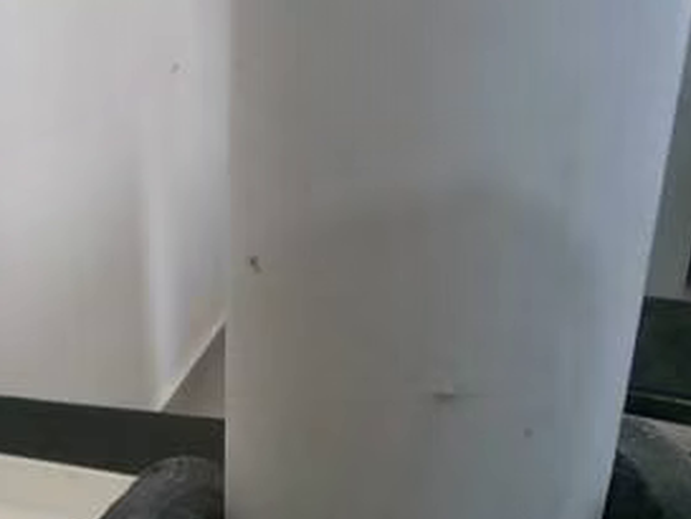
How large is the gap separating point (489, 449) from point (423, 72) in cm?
2.4

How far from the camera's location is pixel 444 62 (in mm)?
63

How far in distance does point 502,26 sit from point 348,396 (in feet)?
0.081

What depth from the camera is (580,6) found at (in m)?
0.063

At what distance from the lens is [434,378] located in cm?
6.6

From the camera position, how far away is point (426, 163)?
64 mm

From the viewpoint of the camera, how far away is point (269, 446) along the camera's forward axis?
0.235ft

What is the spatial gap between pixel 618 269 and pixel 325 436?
2.2 centimetres

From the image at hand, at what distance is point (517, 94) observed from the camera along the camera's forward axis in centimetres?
6.4

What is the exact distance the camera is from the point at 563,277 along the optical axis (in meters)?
0.066

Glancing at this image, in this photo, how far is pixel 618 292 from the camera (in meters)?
0.069

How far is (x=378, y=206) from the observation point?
6.5 centimetres

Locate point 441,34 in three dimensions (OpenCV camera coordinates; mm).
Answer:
(6, -13, 63)

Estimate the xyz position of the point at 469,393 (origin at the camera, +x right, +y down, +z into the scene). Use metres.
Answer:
(0.008, 0.009, 0.066)

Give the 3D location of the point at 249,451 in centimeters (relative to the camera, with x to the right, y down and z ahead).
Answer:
(-0.7, 1.4, 7.4)
